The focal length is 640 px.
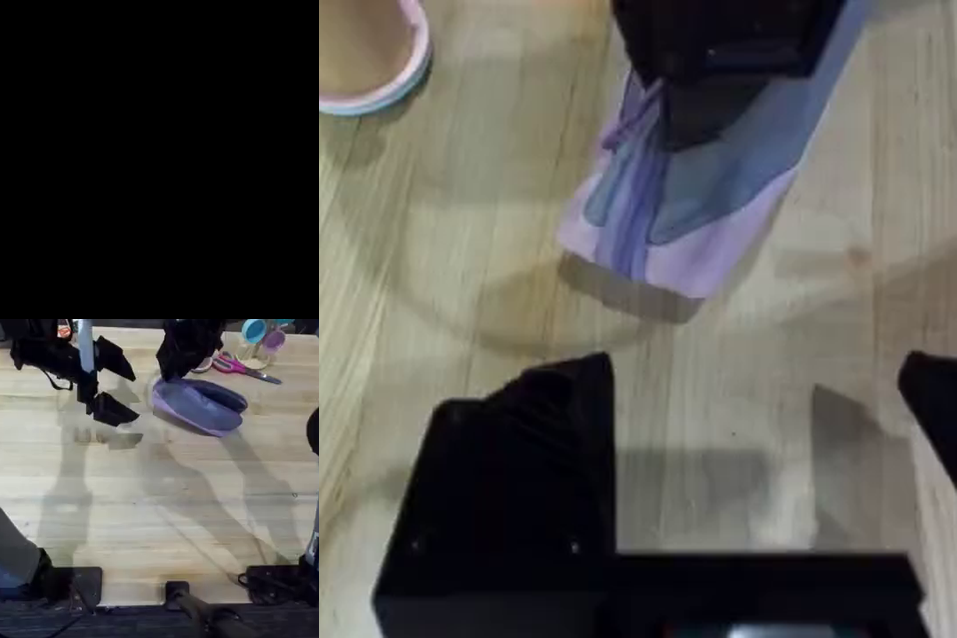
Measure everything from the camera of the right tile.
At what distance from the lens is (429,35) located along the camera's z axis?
329 millimetres

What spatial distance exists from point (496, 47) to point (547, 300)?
14.7 cm

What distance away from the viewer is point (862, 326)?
301 millimetres

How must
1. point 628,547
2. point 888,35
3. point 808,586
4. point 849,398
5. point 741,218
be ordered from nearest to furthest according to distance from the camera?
point 808,586
point 741,218
point 628,547
point 849,398
point 888,35

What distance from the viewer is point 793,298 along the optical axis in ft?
1.00

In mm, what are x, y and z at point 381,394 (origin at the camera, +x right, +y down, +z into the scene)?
(-116, 34, 287)

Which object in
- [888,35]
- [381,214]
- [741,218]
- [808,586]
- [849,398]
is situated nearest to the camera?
[808,586]

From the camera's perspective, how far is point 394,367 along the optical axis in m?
0.29

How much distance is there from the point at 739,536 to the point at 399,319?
18.1 centimetres

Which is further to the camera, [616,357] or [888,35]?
[888,35]

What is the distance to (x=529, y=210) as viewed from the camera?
31.6 centimetres

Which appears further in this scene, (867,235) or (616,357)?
(867,235)

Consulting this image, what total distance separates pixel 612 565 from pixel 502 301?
0.687 feet

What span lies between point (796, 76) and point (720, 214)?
0.299 ft

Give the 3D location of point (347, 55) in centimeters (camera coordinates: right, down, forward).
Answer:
(-13.5, -12.2, 29.6)

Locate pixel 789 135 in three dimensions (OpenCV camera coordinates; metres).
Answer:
(0.051, -0.062, 0.223)

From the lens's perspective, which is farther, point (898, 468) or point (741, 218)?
point (898, 468)

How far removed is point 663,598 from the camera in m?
0.10

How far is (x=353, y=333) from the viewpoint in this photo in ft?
0.97

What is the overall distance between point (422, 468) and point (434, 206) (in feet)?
0.67

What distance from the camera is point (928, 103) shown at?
33.9 centimetres

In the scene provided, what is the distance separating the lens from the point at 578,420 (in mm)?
167

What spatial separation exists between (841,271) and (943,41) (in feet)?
0.48
